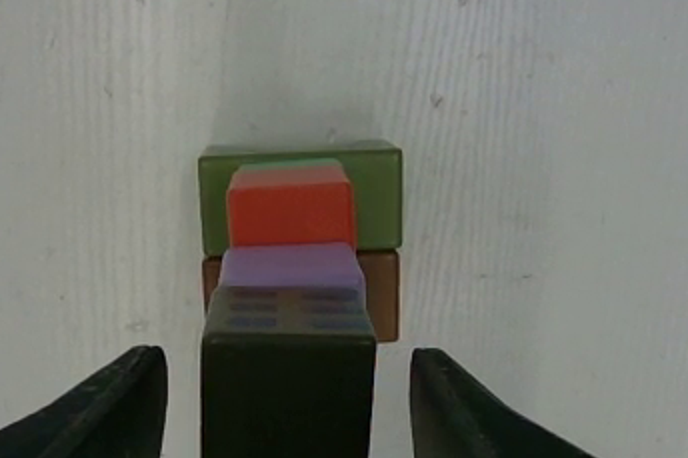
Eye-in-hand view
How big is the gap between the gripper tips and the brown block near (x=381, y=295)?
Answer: 3.7 in in a straight line.
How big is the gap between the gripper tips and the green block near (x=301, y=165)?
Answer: 3.5 in in a straight line.
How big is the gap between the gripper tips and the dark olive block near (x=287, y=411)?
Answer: 0.3 in in a straight line.
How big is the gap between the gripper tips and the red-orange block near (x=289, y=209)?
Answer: 2.3 in in a straight line.
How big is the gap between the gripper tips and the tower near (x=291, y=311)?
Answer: 0.7 in in a straight line.
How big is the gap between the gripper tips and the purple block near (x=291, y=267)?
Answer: 1.5 in in a straight line.
